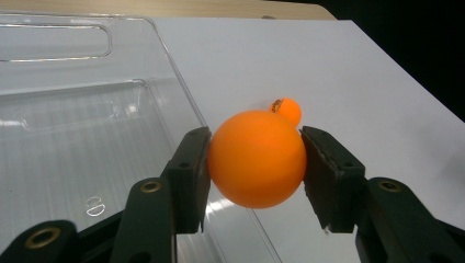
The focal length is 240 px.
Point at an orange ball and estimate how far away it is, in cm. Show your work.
Pixel: (257, 156)
Edges: (222, 124), (291, 193)
Span in the image = √((291 − 222)² + (193 − 124)²) = 98 px
True span ≈ 3.6 cm
Depth = focal length × true span / span in the image = 240 × 3.6 / 98 = 8.8 cm
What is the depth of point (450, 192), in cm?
34.0
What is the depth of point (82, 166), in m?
0.20
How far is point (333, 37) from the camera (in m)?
0.50
